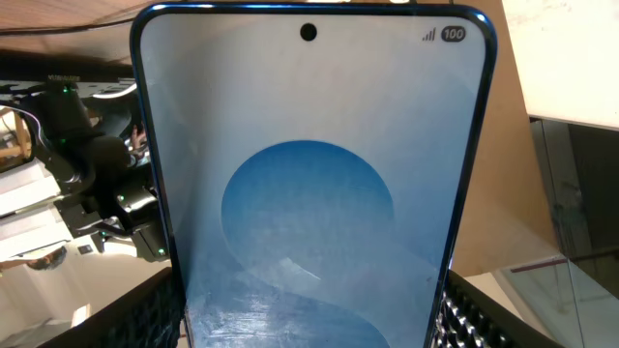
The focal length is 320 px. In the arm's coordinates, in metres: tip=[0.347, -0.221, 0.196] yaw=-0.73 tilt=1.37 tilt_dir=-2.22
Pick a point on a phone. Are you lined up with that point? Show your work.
Phone: at (314, 101)
Where the gripper would land if lowered straight down: (308, 285)
Offset right in the picture ~ 0.020 m
Offset up in the picture ~ 0.012 m
Picture right, in the arm's axes = (cos(yaw), sin(yaw)) = (cos(-0.73), sin(-0.73)) = (0.745, -0.667)
Picture up, in the arm's axes = (-sin(yaw), cos(yaw)) = (0.667, 0.745)
Move = offset right * picture right + offset up * picture up = 0.020 * (0.745, -0.667) + 0.012 * (0.667, 0.745) = (0.023, -0.004) m
Goal = tip + move = (0.347, -0.221) + (0.023, -0.004) = (0.370, -0.225) m
Length of the move = sqrt(0.023**2 + (-0.004)**2) = 0.023 m
Lined up (within 0.02 m)? 0.023 >= 0.02, so no
